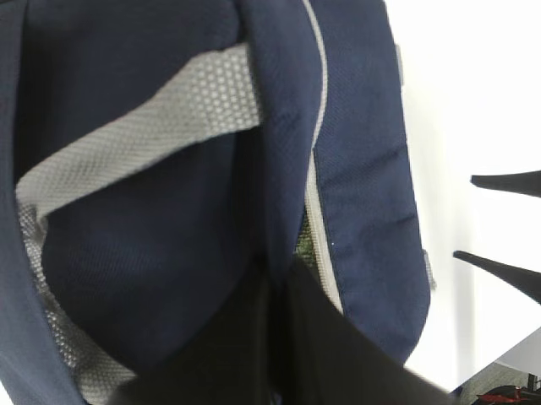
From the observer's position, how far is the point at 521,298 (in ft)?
2.258

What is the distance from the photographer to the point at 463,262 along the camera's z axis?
582mm

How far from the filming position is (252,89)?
94 mm

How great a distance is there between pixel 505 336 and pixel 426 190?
1.042 feet

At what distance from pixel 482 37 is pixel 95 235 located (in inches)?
24.78

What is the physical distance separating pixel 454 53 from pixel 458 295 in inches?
12.90

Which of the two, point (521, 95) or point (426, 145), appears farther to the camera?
point (521, 95)

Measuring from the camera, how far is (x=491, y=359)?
63.8 centimetres

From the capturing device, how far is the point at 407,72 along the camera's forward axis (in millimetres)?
498

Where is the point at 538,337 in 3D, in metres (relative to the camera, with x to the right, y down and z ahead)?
(0.480, 0.268, 0.752)

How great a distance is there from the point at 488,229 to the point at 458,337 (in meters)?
0.162

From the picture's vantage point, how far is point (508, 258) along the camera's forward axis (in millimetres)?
657

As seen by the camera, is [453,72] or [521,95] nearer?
[453,72]

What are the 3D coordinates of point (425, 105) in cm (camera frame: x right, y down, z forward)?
(19.3, -10.4, 52.1)

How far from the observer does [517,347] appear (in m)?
0.740

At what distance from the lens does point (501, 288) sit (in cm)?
64.8

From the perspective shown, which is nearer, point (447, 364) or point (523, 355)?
point (447, 364)

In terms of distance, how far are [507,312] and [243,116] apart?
0.714 m

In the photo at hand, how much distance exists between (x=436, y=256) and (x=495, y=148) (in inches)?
8.06

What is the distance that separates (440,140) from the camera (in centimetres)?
54.2

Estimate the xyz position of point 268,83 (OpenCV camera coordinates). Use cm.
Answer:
(0.0, -2.4, 9.4)
